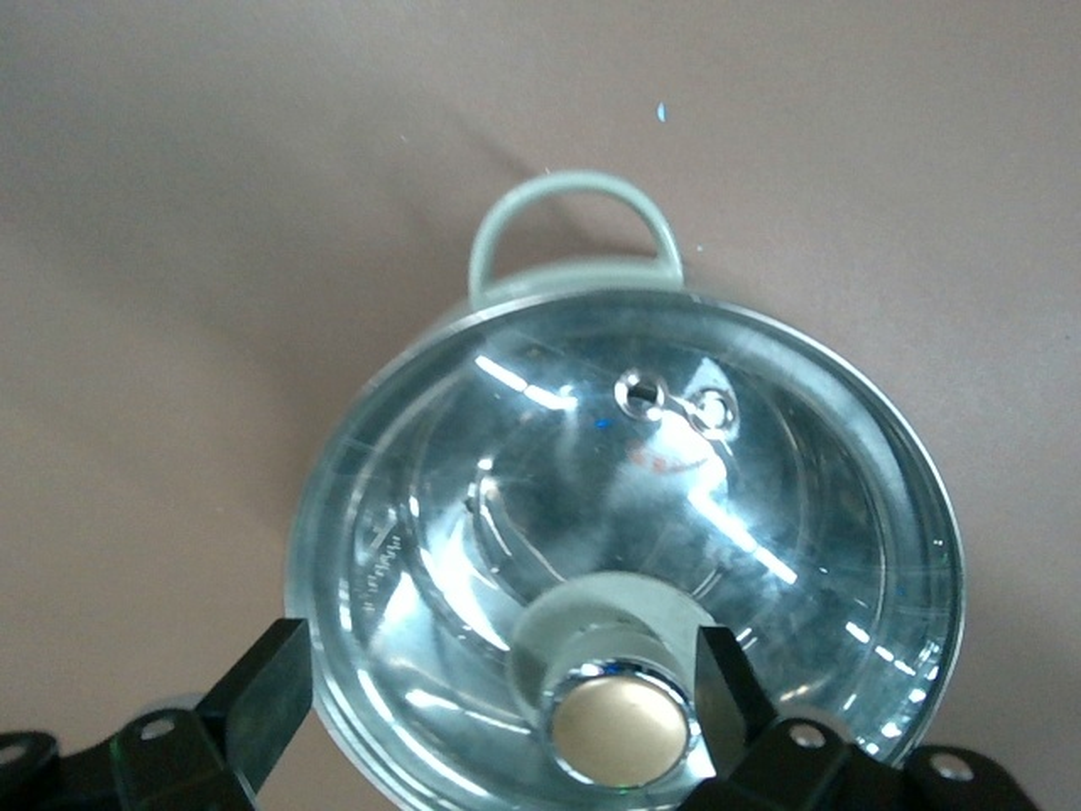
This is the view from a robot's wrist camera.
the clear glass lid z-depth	32.4 cm
